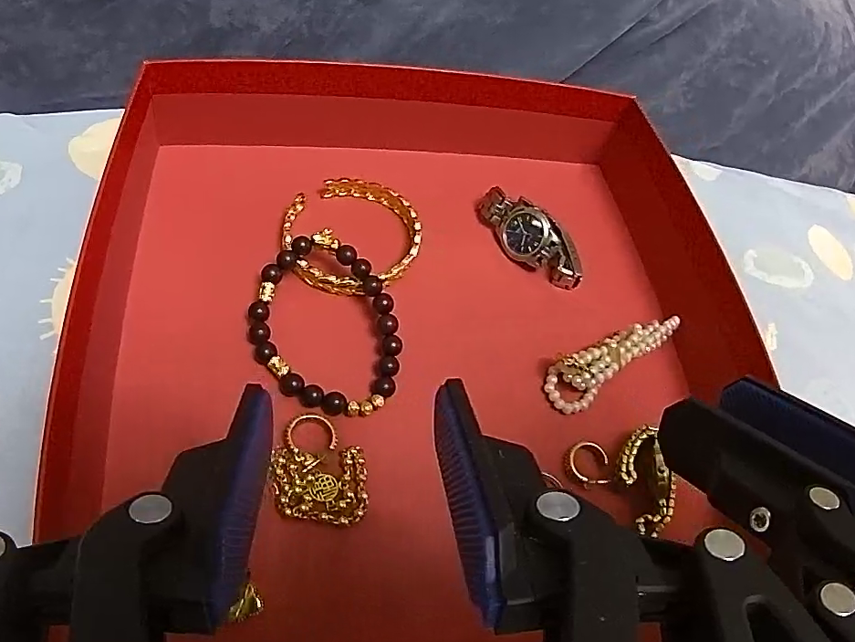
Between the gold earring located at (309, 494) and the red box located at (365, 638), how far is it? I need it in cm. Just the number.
5.2
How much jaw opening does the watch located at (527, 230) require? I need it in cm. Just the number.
2.5
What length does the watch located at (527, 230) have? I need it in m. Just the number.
0.053
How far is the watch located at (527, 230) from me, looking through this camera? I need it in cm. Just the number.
23.9
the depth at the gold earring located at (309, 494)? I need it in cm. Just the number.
17.3
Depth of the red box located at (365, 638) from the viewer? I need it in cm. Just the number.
14.8
